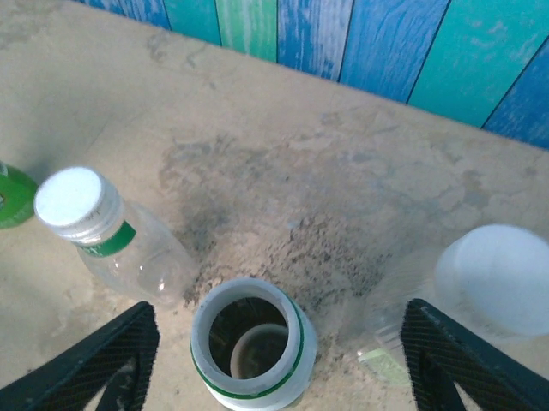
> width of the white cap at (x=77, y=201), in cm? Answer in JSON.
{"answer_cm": 4.3}
